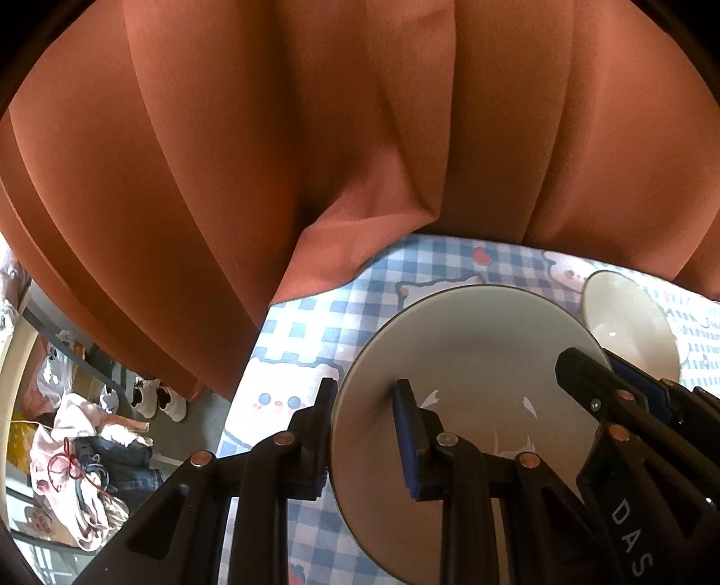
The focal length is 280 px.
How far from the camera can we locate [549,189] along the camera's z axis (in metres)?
0.21

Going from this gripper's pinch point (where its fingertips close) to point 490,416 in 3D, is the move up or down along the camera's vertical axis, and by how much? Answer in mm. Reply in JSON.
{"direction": "down", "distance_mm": 19}

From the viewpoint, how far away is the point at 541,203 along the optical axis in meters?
0.23

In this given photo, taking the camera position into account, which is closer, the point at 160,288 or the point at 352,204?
the point at 352,204

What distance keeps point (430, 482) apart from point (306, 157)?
0.33 meters

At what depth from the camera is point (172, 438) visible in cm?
85.7

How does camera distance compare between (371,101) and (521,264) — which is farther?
(521,264)

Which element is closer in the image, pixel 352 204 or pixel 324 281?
pixel 324 281

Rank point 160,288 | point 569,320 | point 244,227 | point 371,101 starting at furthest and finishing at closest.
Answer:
point 160,288, point 244,227, point 371,101, point 569,320

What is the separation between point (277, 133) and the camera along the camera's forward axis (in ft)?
0.73

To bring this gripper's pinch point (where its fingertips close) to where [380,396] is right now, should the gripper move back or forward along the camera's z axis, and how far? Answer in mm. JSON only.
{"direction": "back", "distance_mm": 18}

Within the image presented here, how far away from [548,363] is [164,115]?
12.00 inches

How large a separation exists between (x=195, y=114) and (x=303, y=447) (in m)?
0.24

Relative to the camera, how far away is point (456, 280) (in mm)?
258

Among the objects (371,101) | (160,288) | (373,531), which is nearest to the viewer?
(373,531)

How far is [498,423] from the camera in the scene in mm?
126

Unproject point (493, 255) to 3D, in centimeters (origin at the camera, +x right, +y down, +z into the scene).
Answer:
(14.0, -6.3, 27.0)

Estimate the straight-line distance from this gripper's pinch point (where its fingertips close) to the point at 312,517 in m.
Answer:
0.11

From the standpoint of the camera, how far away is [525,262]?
0.868 ft

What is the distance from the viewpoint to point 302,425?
8.9cm

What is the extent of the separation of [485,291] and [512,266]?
188mm

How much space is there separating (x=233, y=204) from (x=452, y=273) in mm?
226

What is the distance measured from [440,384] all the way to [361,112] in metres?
0.24

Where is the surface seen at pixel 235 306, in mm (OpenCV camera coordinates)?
(-176, -12, 353)

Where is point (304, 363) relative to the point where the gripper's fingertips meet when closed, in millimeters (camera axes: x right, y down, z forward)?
(-46, 4, 85)

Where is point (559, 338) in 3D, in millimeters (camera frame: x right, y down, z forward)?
(89, 11, 103)

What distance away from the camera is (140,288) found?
1.093ft
